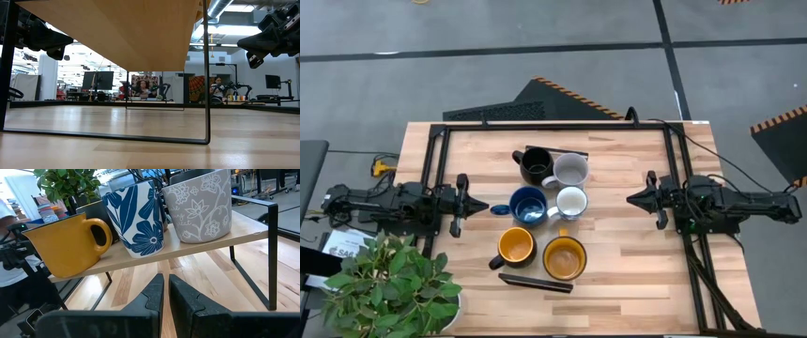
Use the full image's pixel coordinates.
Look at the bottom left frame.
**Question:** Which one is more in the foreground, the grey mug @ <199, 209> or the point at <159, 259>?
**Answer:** grey mug @ <199, 209>

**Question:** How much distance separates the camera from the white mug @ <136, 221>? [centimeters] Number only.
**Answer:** 22.6

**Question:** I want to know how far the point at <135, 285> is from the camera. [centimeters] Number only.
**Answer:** 45.8

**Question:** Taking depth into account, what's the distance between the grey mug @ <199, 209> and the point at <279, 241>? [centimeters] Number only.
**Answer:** 38.6

